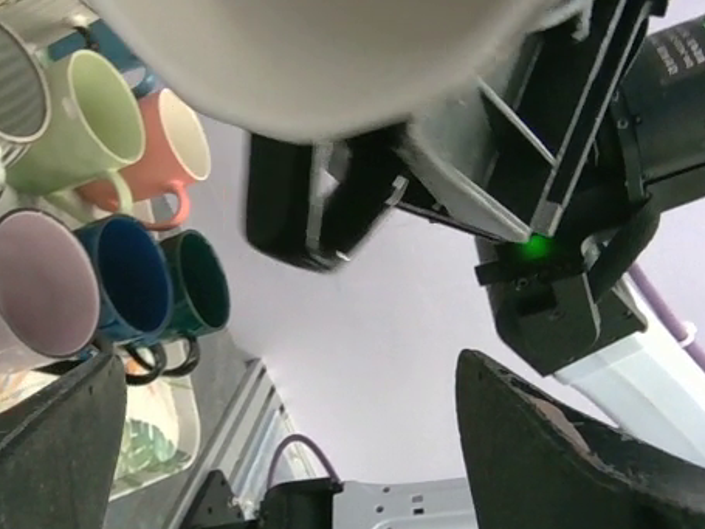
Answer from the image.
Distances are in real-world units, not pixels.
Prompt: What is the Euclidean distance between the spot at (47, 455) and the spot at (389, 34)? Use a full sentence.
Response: Measured point to point, the spot at (47, 455) and the spot at (389, 34) are 7.8 centimetres apart.

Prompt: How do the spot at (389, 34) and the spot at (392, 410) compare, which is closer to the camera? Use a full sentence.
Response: Of the spot at (389, 34) and the spot at (392, 410), the one in front from the camera's view is the spot at (389, 34).

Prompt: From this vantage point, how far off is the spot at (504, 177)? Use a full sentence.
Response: Judging by eye, the spot at (504, 177) is 19.2 centimetres from the camera.

